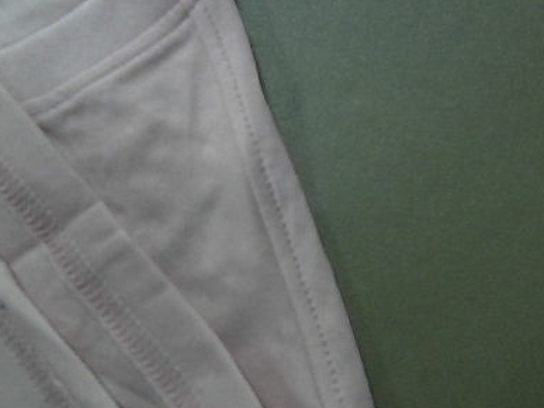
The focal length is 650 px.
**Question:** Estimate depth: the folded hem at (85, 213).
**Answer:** I'd estimate 0.163 metres.

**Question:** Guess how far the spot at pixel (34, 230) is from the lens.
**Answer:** Estimated at 0.164 metres.

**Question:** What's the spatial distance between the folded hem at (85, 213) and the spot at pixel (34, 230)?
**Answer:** 0.013 metres or so.

